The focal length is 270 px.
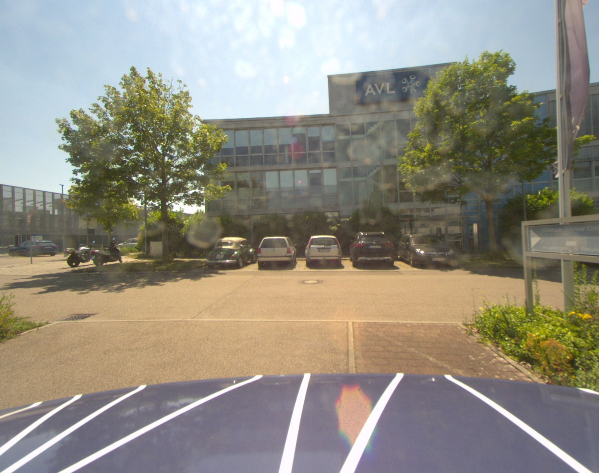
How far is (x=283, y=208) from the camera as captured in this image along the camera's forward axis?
22722 mm

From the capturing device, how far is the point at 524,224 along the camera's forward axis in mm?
16416

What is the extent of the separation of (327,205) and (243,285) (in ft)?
46.8

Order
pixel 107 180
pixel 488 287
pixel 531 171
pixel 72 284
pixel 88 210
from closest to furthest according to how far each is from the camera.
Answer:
1. pixel 488 287
2. pixel 72 284
3. pixel 107 180
4. pixel 531 171
5. pixel 88 210

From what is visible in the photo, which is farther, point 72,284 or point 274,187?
point 274,187

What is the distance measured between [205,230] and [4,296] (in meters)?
12.0

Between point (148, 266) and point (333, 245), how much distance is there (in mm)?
9733

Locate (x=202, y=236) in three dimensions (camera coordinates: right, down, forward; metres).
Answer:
(-6.65, 0.03, 19.09)

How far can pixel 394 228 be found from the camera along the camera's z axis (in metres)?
18.0

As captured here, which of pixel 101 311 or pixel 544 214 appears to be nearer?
pixel 101 311

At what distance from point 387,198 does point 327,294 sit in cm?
1745

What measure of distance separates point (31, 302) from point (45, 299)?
30 cm

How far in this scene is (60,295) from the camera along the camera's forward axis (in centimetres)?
848

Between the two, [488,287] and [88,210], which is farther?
[88,210]

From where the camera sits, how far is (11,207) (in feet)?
123

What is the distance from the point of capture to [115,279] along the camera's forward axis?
11.2 metres

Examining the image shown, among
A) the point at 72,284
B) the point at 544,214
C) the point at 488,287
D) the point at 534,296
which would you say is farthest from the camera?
the point at 544,214

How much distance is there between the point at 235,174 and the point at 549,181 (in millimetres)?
23848

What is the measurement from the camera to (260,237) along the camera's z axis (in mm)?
19157

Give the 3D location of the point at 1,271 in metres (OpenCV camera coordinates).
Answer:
(-15.40, 1.80, 14.69)

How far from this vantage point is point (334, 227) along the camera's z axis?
18880 millimetres

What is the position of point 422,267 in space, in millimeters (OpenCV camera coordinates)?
(5933, 1465, 12976)

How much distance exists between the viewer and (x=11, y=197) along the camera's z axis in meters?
37.5
